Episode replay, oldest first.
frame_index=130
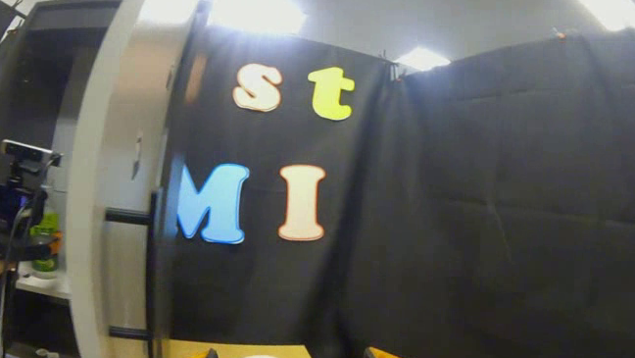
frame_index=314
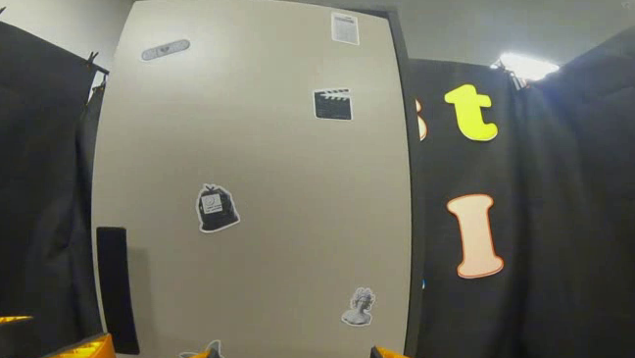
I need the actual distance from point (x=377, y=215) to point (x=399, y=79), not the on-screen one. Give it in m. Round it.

0.19 m.

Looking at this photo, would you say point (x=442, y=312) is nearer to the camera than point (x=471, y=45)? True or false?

True.

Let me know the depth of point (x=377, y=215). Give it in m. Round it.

0.32 m.

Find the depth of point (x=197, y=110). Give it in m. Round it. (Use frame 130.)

1.04 m.

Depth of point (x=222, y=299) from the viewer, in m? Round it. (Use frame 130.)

0.92 m.

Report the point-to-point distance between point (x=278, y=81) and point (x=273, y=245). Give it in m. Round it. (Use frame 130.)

0.72 m.

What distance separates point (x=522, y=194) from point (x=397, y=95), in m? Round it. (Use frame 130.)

0.73 m.

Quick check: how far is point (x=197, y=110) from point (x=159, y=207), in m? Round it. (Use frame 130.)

0.74 m.

